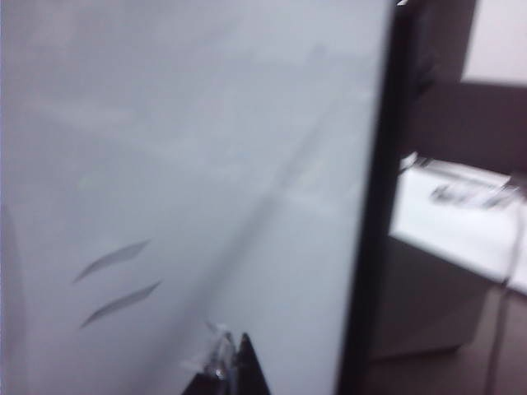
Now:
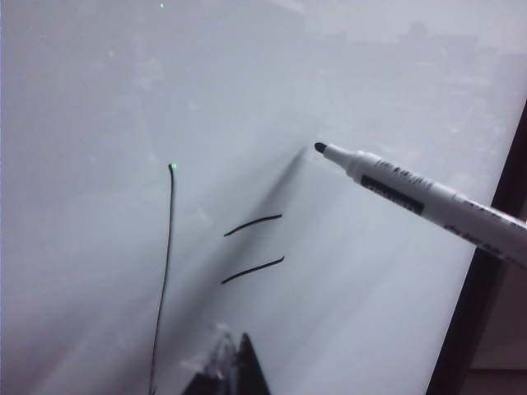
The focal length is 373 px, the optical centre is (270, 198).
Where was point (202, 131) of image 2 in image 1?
[41, 178]
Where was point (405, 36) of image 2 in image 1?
[253, 77]
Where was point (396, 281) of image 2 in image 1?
[281, 297]
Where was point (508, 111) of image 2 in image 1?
[364, 135]
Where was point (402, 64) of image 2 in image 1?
[254, 101]
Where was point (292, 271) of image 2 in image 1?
[168, 303]
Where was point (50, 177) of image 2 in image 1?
out of view
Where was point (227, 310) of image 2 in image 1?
[97, 353]
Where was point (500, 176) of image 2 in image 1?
[366, 191]
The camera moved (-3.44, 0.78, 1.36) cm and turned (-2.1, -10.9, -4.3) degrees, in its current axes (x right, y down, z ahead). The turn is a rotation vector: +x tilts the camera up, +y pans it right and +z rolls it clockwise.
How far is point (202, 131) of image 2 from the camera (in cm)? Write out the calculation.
Same point in image 1: (41, 178)
Lens distortion: small
With the camera's turn undone = (41, 178) rotated by (2.1, 10.9, 4.3) degrees = (131, 153)
Parallax in x = 131 - 202 = -71 px
Pixels from centre = 131 - 270 = -139 px
Depth = (focal length * move right - pixels from centre * move ahead) / parallax = (373 * (-3.44) - (-139) * 1.36) / (-71) = (-1283.12 - (-189.04)) / (-71) = -1094.08 / (-71) = 15.4 cm
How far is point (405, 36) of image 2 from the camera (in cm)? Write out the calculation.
Same point in image 1: (253, 77)
Lens distortion: small
With the camera's turn undone = (253, 77) rotated by (2.1, 10.9, 4.3) degrees = (334, 62)
Parallax in x = 334 - 405 = -71 px
Pixels from centre = 334 - 270 = 64 px
Depth = (focal length * move right - pixels from centre * move ahead) / parallax = (373 * (-3.44) - 64 * 1.36) / (-71) = (-1283.12 - 87.04) / (-71) = -1370.16 / (-71) = 19.3 cm
